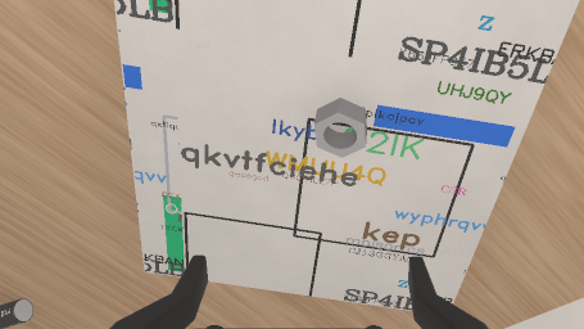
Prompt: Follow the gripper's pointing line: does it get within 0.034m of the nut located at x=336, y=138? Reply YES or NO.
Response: YES

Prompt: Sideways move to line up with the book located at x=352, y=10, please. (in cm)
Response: right by 1.4cm

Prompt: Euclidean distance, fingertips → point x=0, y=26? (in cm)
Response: about 17.1cm

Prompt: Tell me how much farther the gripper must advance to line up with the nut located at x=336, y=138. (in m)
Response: about 0.071m

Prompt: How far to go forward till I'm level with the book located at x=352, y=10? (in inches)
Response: about 2.4in

